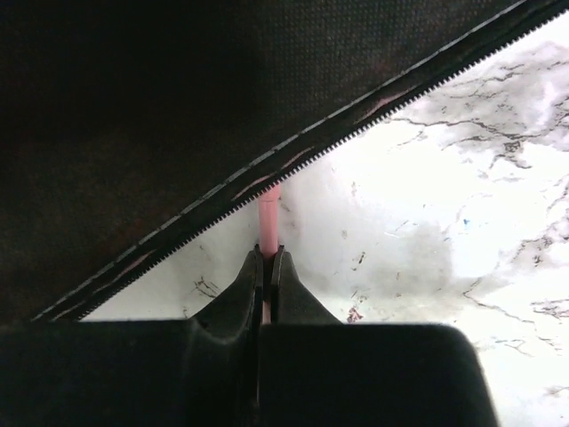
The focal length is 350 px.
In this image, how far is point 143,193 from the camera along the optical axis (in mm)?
130

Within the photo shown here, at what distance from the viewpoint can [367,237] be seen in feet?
0.479

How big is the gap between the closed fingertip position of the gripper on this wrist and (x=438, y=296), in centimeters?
7.7

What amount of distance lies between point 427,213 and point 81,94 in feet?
0.450

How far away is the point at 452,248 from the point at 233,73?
111 mm

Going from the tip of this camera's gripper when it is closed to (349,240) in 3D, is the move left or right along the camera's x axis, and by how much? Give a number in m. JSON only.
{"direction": "right", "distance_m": 0.033}

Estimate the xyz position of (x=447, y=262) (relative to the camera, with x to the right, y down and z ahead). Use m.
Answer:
(0.069, 0.020, 0.149)

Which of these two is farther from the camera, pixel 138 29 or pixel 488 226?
pixel 488 226

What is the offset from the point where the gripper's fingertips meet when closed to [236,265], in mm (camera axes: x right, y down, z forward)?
(-16, 3, 6)

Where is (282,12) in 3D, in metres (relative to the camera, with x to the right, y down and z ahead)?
(-0.001, -0.063, 0.109)

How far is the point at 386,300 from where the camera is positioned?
158mm

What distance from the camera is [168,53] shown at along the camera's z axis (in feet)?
0.380

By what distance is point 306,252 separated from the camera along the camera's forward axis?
15.0 centimetres

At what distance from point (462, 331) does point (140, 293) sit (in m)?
0.153

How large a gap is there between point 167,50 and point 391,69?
7.4 centimetres

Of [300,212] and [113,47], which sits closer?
[113,47]

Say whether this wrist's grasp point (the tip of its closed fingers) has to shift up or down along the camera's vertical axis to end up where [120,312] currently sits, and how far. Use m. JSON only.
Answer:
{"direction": "down", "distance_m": 0.028}

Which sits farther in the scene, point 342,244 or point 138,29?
point 342,244

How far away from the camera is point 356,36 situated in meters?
0.110

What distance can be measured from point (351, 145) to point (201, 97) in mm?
57

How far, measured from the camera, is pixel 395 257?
14.9cm

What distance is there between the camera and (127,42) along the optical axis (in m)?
0.116

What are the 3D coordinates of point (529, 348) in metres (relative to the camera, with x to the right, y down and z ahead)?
(0.117, 0.064, 0.166)

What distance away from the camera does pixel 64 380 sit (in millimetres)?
30

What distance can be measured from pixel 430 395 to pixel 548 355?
186 millimetres
